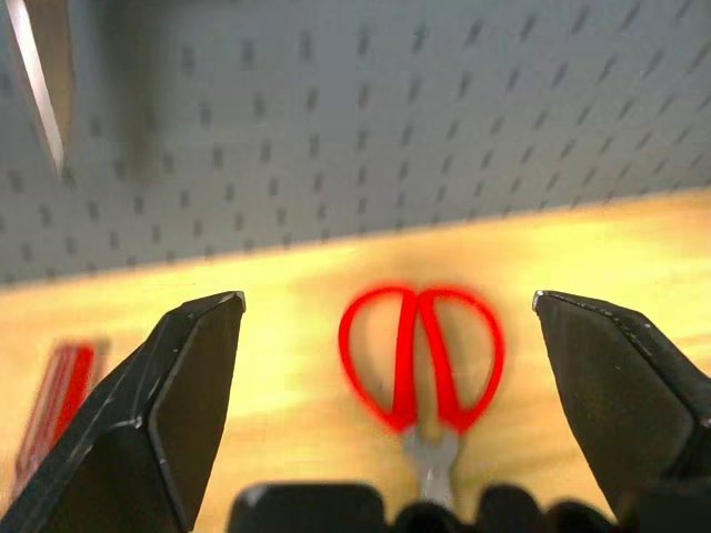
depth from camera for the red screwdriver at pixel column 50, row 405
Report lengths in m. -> about 0.222 m
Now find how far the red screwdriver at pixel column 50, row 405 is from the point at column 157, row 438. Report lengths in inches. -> about 8.3 in
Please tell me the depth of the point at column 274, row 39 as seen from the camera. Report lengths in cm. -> about 17.5 cm
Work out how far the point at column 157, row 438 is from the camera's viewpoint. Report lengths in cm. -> about 6.2 cm
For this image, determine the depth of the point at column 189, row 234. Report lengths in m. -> about 0.253 m
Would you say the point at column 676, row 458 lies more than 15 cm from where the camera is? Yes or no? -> no
